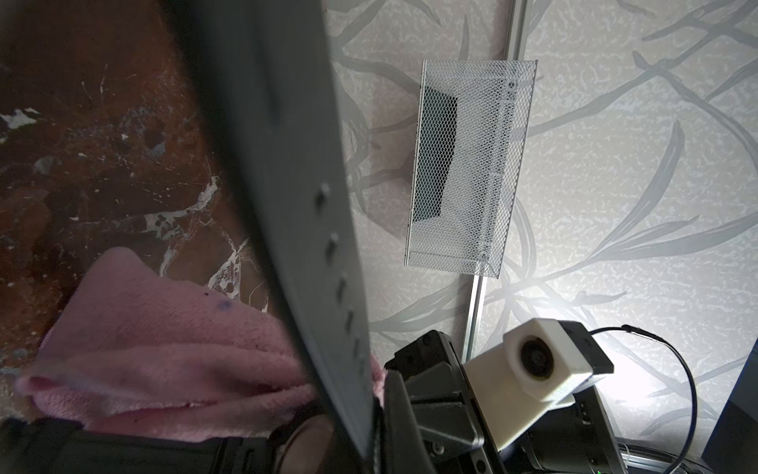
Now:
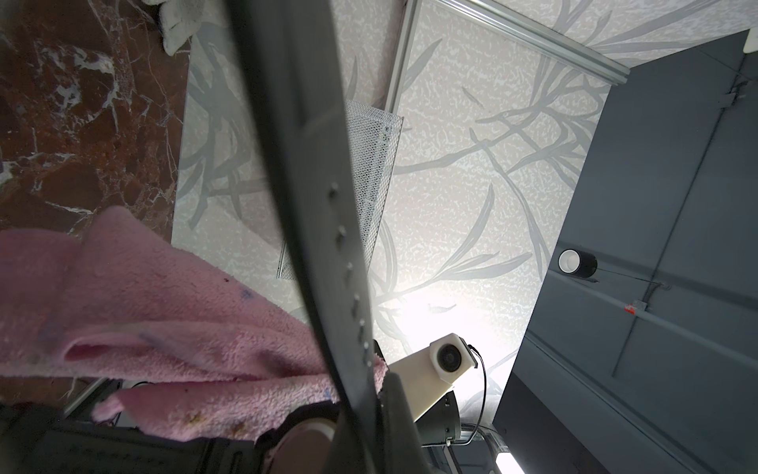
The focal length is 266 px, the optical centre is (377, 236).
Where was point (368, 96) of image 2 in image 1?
[483, 55]
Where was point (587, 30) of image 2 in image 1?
out of view
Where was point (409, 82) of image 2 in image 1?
[536, 20]
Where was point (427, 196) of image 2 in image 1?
[572, 156]
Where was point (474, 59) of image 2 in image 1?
out of view
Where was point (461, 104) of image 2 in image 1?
[616, 23]
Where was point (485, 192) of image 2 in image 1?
[666, 136]
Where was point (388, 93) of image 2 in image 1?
[510, 42]
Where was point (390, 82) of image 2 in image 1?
[510, 28]
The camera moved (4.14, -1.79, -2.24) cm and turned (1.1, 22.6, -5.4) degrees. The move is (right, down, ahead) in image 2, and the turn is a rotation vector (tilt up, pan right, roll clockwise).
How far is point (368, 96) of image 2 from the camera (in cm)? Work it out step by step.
In image 1: (483, 55)
Lens distortion: small, but non-square pixels can throw off triangulation
Depth ≈ 59.4 cm
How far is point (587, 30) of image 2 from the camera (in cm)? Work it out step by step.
In image 1: out of view, so can't triangulate
Depth ≈ 58.1 cm
